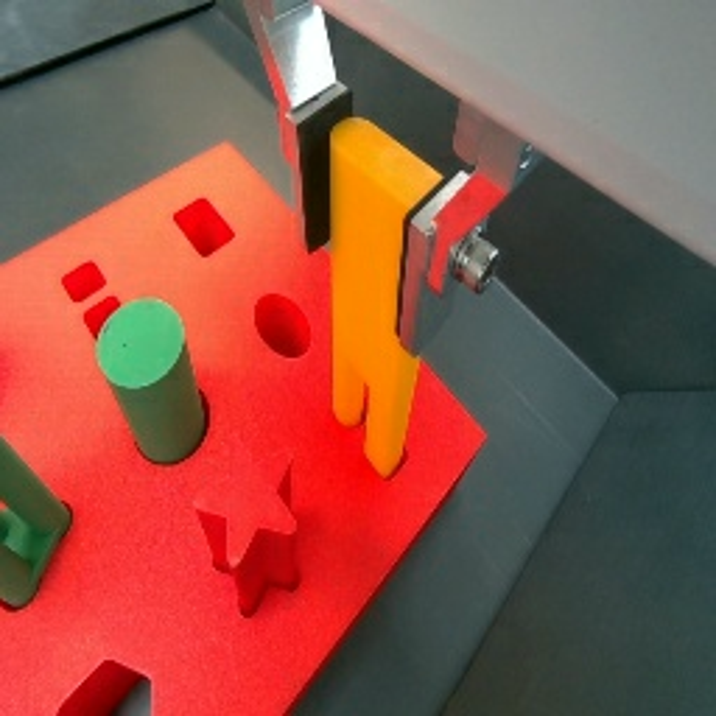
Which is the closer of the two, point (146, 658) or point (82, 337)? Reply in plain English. Point (146, 658) is closest.
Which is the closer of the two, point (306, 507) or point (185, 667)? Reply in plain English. Point (185, 667) is closest.
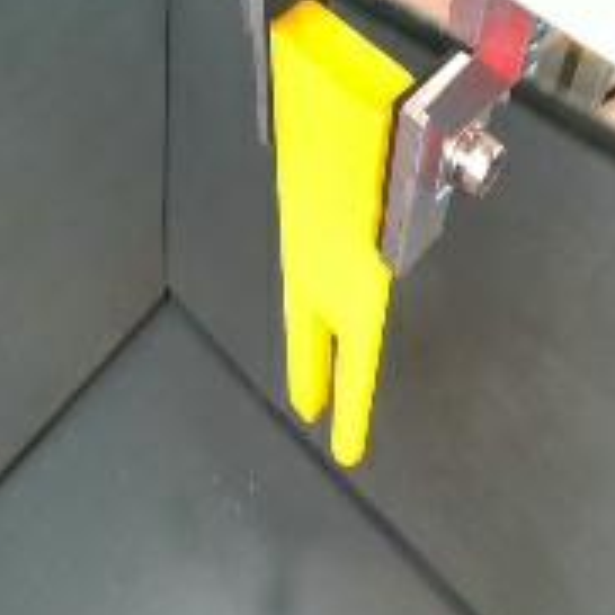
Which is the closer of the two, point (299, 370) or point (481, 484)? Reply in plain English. Point (299, 370) is closest.
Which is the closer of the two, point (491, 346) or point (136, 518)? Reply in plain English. Point (491, 346) is closest.
